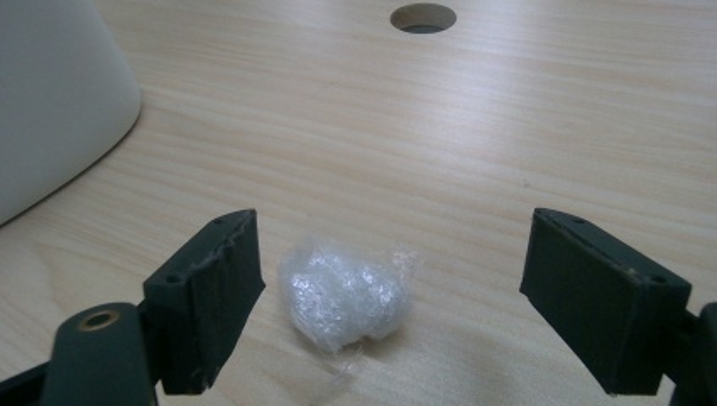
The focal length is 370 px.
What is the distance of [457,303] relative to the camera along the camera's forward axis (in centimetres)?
14.1

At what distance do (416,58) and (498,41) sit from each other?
0.06m

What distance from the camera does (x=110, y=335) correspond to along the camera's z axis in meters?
0.06

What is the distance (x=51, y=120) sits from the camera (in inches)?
6.86

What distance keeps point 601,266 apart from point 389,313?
72mm

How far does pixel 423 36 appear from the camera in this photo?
0.853 feet

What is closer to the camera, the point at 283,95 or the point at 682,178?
the point at 682,178

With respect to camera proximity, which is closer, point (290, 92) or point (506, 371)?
point (506, 371)

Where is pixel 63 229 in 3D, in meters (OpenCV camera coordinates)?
(-0.142, 0.013, 0.176)

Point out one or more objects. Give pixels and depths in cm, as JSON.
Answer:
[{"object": "crumpled plastic wad", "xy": [347, 296], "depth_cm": 12.9}]

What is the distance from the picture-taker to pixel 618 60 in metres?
0.23

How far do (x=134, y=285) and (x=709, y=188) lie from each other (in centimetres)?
25.8

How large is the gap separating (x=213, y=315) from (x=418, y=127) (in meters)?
0.16

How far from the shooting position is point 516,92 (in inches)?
8.49

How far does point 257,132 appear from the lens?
0.684 feet

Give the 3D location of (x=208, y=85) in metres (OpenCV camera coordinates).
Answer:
(-0.098, -0.077, 0.241)

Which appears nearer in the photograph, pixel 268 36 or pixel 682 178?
pixel 682 178

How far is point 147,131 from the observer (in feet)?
0.71
